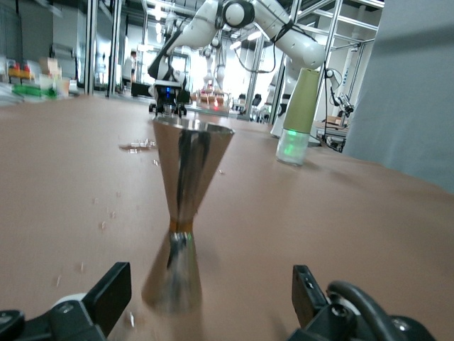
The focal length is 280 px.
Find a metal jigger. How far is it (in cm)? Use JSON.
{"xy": [191, 145], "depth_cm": 14.3}
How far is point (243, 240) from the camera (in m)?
0.278
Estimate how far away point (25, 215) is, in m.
0.252
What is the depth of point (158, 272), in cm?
19.0
